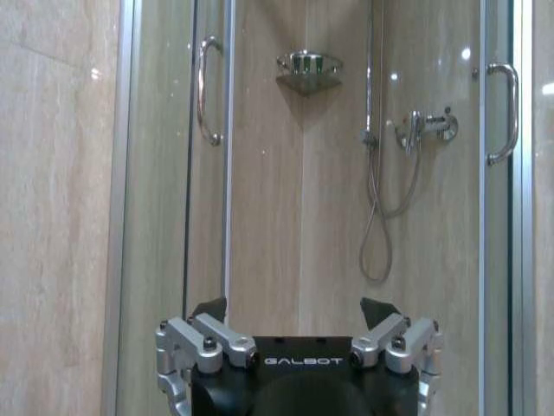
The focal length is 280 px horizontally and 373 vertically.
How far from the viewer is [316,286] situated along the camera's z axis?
137.1 centimetres

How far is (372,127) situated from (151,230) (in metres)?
0.918

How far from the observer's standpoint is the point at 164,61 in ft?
2.984

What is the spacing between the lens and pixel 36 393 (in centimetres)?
70.9

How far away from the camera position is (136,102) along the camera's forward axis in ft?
2.780

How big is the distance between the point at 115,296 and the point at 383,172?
1032 millimetres

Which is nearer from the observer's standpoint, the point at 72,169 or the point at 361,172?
the point at 72,169

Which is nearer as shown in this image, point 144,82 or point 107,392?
point 107,392

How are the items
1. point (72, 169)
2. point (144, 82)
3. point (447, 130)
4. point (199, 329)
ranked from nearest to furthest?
1. point (199, 329)
2. point (72, 169)
3. point (144, 82)
4. point (447, 130)

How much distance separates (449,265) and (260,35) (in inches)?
41.59

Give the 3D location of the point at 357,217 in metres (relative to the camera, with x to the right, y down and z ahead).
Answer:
(0.346, 0.015, 1.254)

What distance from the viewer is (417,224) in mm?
1086

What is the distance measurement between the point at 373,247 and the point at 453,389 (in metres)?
0.462

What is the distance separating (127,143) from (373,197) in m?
0.929

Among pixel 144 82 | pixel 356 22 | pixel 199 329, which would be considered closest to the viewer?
pixel 199 329

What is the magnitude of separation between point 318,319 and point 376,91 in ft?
2.691

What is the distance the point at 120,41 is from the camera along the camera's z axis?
0.843 m

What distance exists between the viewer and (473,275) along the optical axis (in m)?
0.955

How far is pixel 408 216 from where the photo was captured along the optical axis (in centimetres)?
111.2

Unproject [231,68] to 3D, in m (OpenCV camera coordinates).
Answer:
(-0.096, -0.217, 0.560)

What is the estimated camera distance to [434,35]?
108.3 cm

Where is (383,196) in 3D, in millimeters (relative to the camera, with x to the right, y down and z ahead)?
(432, -54, 1184)

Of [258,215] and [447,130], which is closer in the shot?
[447,130]
